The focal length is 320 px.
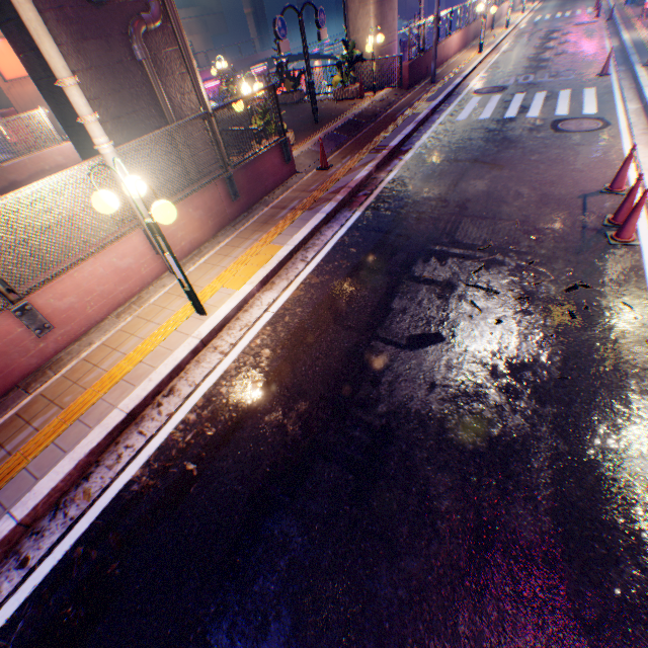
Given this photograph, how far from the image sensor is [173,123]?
7.16 m

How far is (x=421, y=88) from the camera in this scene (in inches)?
599

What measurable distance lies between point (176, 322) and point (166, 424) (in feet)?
5.94

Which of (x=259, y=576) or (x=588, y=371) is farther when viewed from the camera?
(x=588, y=371)

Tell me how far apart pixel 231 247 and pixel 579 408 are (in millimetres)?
6411

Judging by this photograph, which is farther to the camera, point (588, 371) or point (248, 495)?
point (588, 371)

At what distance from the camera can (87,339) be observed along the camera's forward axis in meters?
5.38

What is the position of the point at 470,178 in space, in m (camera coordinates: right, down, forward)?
(3.60, -3.58, 7.98)

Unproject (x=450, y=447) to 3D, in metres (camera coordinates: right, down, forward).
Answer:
(1.34, 1.30, 3.43)

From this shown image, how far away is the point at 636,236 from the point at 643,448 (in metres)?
4.09

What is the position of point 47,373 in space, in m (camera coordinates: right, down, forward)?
(-4.23, 0.75, 4.95)

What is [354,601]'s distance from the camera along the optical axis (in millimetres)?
2666

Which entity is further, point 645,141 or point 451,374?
point 645,141

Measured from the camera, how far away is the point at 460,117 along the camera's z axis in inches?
460

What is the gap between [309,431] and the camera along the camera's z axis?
12.5 feet

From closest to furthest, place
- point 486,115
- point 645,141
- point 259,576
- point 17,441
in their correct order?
point 259,576 < point 17,441 < point 645,141 < point 486,115

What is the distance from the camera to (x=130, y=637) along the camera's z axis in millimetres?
2734

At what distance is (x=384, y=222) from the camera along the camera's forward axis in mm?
7113

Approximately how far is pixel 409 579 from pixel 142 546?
2.58 m

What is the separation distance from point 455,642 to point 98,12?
10.1 m

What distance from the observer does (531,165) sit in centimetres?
796

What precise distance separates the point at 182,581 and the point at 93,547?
1.10 meters

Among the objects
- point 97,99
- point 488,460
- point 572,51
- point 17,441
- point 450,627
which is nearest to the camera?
point 450,627
